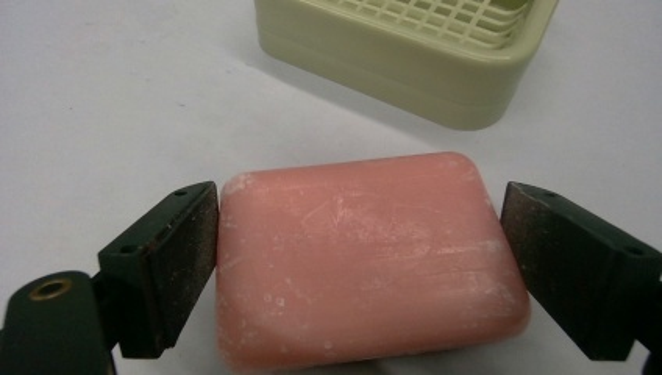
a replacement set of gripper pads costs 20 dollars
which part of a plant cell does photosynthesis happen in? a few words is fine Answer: the chloroplasts
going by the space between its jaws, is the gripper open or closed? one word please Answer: open
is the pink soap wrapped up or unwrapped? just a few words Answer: it's unwrapped
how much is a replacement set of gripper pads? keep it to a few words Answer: 20 dollars
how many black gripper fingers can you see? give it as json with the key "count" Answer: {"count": 2}
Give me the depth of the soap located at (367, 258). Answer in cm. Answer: 7.6 cm
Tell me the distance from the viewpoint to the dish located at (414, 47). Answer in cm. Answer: 12.2 cm
